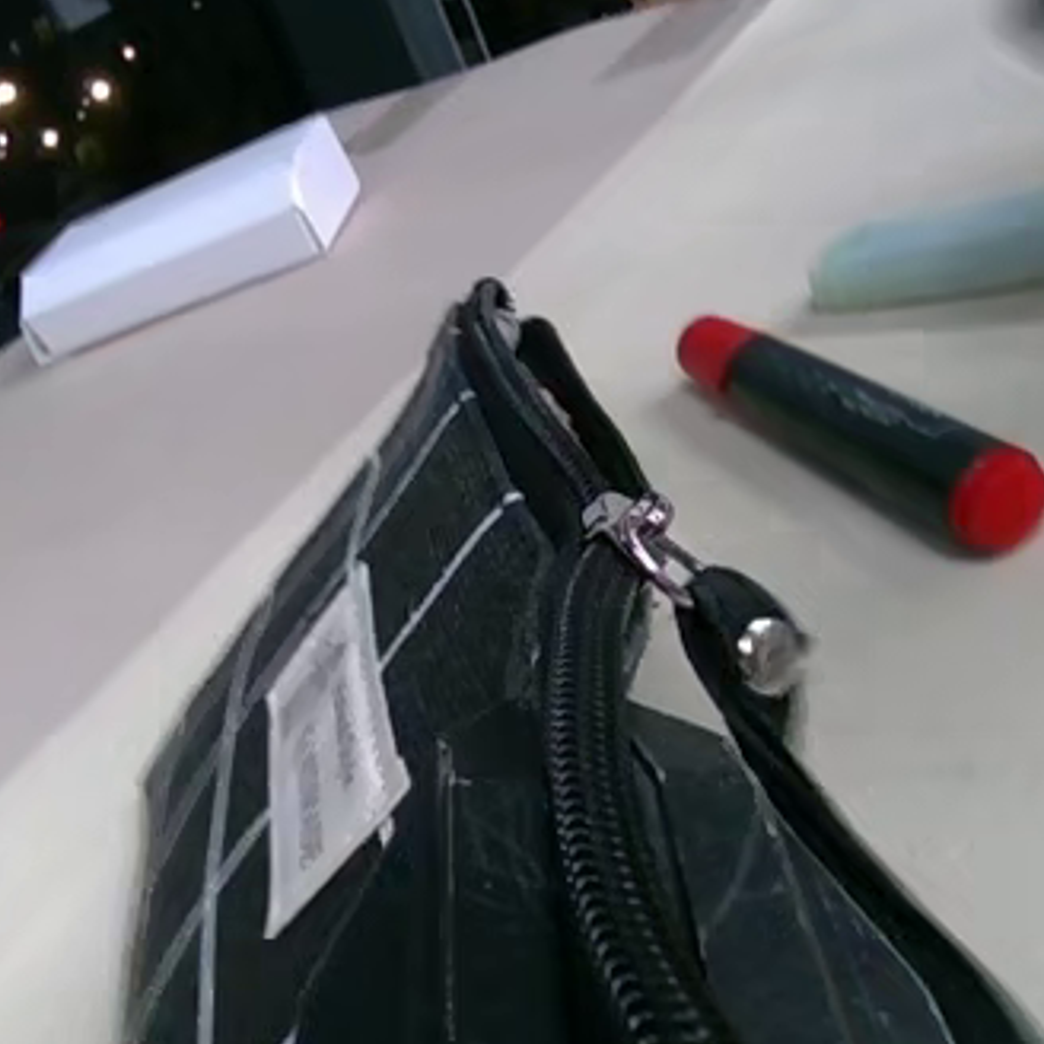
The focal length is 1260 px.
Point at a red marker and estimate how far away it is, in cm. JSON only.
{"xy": [962, 485], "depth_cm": 21.3}
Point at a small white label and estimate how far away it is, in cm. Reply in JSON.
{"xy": [332, 762], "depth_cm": 15.0}
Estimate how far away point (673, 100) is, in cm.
53.2
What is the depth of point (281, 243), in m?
0.581
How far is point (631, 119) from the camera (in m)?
0.537
